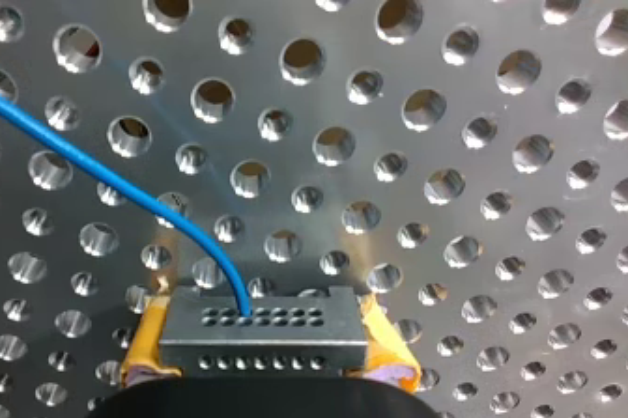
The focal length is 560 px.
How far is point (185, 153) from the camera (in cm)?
12.8
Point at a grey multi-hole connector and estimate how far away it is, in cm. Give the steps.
Location: (301, 340)
Opposite edges: (163, 332), (363, 332)
Size in the image = 363 - 163 = 200 px
Physical size: about 4.0 cm
Depth = focal length * physical size / size in the image = 560 * 4.0 / 200 = 11.2 cm
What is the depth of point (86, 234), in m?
0.14
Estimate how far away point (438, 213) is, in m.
0.14
